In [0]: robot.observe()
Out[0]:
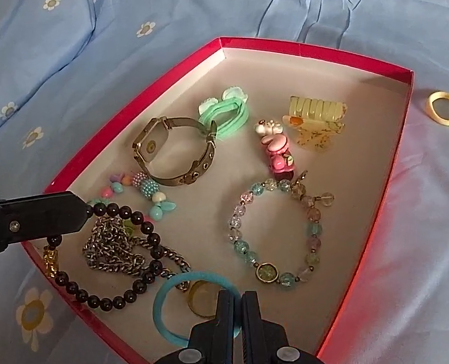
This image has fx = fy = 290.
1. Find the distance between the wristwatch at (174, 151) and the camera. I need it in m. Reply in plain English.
Approximately 0.225 meters.
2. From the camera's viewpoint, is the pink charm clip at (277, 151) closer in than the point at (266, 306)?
No
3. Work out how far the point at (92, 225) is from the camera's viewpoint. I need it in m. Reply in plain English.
0.194 meters, roughly.
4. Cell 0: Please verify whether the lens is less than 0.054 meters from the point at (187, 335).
No
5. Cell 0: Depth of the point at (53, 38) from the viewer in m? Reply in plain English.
It's 0.565 meters away.
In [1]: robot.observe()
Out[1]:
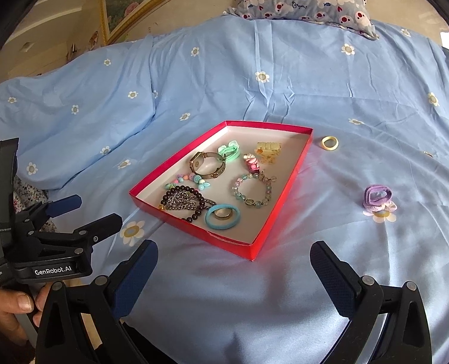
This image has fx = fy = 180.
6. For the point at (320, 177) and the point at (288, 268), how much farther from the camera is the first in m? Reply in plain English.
I'd say 0.100 meters.
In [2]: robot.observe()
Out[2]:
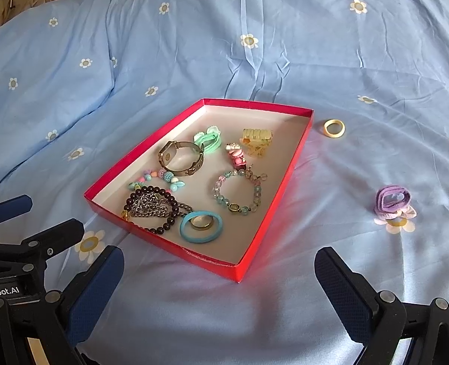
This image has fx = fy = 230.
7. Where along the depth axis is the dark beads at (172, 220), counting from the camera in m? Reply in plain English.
The dark beads at (172, 220) sits about 0.228 meters away.
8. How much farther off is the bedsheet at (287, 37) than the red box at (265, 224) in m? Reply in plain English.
About 0.297 meters.
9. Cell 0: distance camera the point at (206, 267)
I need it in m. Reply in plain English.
Its depth is about 0.154 meters.
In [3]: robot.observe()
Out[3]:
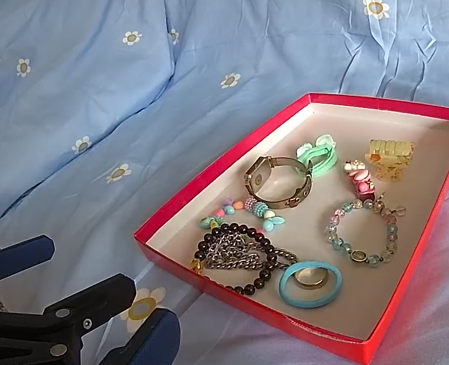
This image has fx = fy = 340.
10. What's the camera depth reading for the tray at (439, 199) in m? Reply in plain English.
That's 0.198 meters.
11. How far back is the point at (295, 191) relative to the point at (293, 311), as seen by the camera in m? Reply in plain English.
The gap is 0.105 meters.
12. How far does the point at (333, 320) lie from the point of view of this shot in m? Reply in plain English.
Somewhere near 0.183 meters.
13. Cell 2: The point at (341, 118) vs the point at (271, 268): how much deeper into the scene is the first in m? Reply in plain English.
Roughly 0.164 meters.
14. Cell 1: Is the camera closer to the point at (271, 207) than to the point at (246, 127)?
Yes
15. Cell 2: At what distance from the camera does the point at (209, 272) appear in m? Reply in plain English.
It's 0.178 meters away.
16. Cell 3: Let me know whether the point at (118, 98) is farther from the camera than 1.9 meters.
No
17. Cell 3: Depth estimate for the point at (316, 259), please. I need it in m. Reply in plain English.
Approximately 0.231 meters.
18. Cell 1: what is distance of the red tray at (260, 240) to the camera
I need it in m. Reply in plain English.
The camera is 0.162 meters from the red tray at (260, 240).
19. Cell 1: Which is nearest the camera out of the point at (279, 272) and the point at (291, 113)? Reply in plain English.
Should be the point at (279, 272).
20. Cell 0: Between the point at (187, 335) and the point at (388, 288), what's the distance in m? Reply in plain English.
They're about 0.104 meters apart.
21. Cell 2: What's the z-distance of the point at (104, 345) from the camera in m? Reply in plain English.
Around 0.126 meters.
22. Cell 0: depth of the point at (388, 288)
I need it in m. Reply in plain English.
Roughly 0.118 meters.
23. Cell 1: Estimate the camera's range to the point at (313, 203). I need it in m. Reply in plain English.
It's roughly 0.198 meters from the lens.
